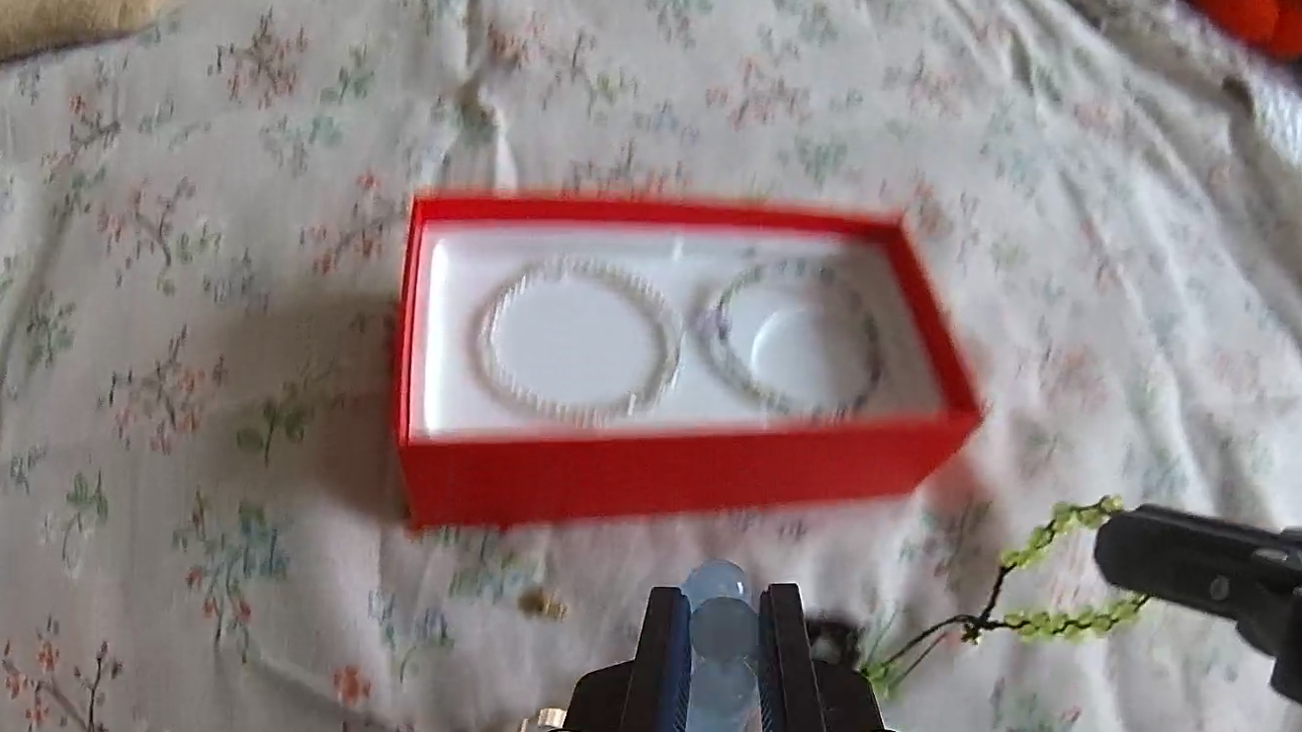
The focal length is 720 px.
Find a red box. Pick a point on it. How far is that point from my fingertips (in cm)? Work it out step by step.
Where the fingertips would meet: pixel (732, 596), depth ~ 13.1 cm
Red box: pixel (674, 476), depth ~ 21.1 cm
Ahead = object depth - fingertip depth = 21.1 - 13.1 = 8.0 cm
Right of the fingertips ~ -1.7 cm
Down from the fingertips ~ -1.5 cm
Straight-line distance = sqrt(ahead**2 + right**2 + down**2) = sqrt(8.0**2 + (-1.7)**2 + (-1.5)**2) = 8.3 cm
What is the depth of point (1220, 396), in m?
0.349
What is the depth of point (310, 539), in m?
0.193
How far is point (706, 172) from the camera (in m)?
0.323
